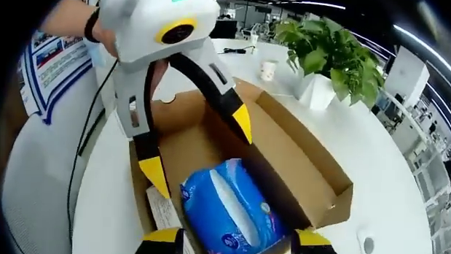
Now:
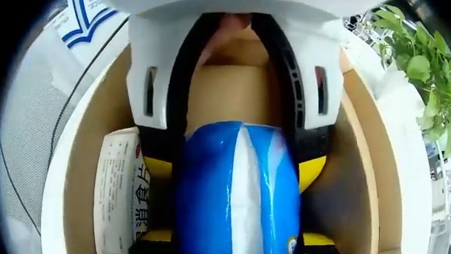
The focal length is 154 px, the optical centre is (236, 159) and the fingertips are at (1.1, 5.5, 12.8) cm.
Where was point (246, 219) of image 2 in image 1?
[233, 206]
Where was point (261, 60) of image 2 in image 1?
[200, 120]
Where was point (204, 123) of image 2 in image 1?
[187, 175]
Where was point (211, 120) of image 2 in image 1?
[190, 171]
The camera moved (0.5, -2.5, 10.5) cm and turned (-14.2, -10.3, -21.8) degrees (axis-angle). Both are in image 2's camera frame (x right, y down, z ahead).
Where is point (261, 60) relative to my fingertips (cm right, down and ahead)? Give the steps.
Match in image 1: (200, 120)
Lens distortion: too large to triangulate
Estimated depth ≈ 18.2 cm
Right of the camera ≈ 3.4 cm
Down from the camera ≈ -13.8 cm
Offset = (right, down, depth) - fingertips = (3.4, -13.8, 18.2) - (1.1, 5.5, 12.8) = (2.3, -19.3, 5.4) cm
If I closed now, would that point be between the fingertips? no
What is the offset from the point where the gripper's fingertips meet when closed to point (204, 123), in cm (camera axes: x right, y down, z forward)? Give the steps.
Match in image 1: (187, 175)
Lens distortion: too large to triangulate
Estimated depth ≈ 15.2 cm
Right of the camera = (x - centre x) · depth / focal length = (204 - 236) · 15.2 / 154 = -3.2 cm
Down from the camera = (y - centre y) · depth / focal length = (123 - 159) · 15.2 / 154 = -3.6 cm
Offset = (right, down, depth) - fingertips = (-3.2, -3.6, 15.2) - (1.1, 5.5, 12.8) = (-4.3, -9.1, 2.4) cm
If I closed now, would that point be between the fingertips? no
